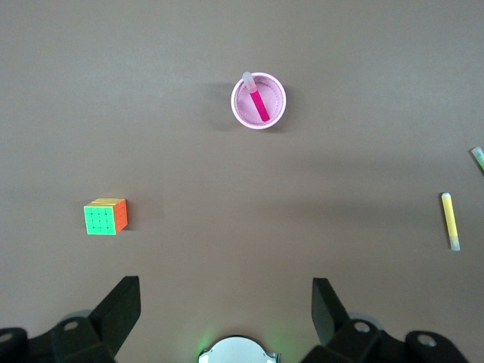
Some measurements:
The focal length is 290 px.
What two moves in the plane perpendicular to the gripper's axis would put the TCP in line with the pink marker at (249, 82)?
1.9 cm to the right, 19.6 cm up
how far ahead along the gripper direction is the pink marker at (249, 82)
~31.5 cm
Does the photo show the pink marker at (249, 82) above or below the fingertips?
above
